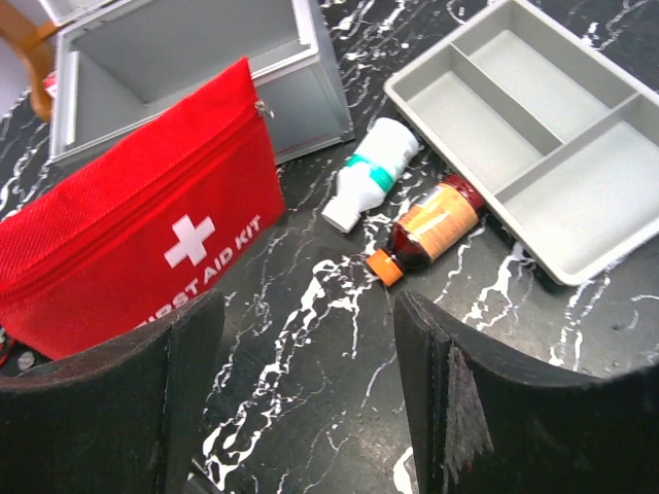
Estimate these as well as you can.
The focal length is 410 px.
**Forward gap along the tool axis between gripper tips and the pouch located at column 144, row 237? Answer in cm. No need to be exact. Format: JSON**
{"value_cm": 7}

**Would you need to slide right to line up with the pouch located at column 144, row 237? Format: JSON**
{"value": false}

